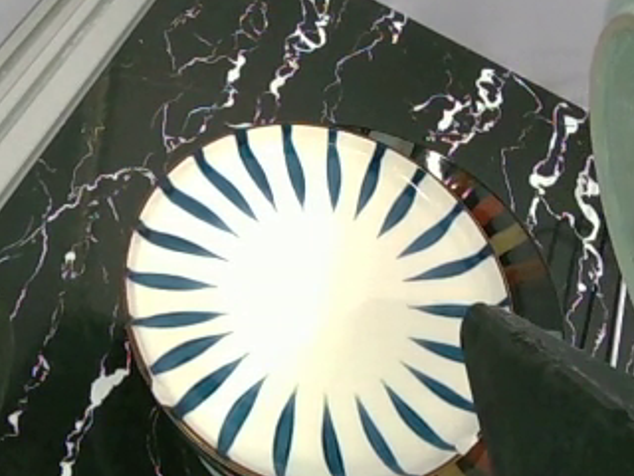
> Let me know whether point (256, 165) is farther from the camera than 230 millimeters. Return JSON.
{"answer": true}
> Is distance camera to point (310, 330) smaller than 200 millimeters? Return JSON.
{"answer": false}
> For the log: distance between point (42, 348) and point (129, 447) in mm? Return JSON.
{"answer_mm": 76}
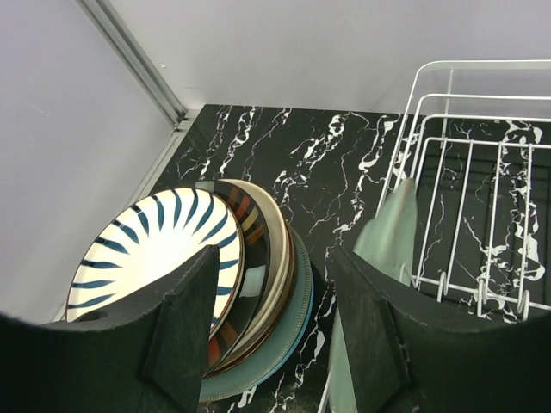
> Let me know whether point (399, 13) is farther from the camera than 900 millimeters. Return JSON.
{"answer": false}
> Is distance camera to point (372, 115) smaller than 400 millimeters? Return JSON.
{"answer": false}
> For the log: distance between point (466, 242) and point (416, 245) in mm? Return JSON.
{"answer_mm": 52}
